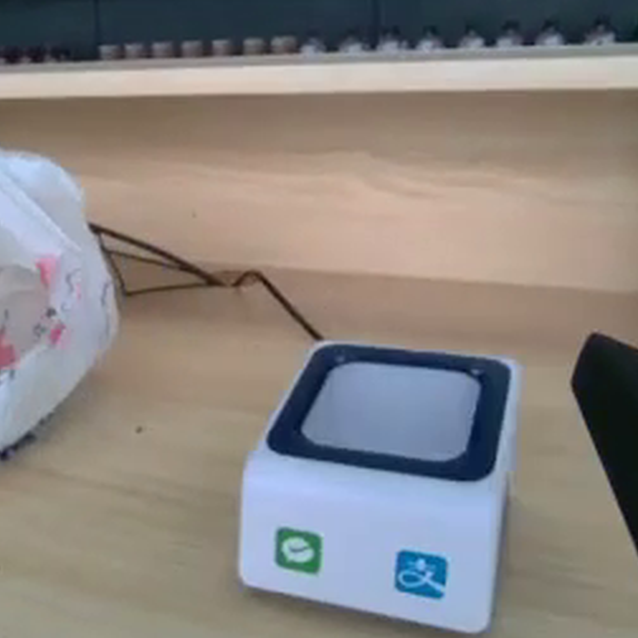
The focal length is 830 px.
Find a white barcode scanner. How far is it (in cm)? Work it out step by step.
Position in the image: (388, 492)
Edges: (246, 465), (507, 499)
Apparent size = √((507 - 246)² + (499 - 465)²) = 263 px
Physical size ≈ 9.2 cm
Depth = focal length × physical size / apparent size = 830 × 9.2 / 263 = 29.0 cm
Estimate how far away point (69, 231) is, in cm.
53.1
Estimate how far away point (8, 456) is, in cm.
45.4
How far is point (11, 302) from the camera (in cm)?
59.3
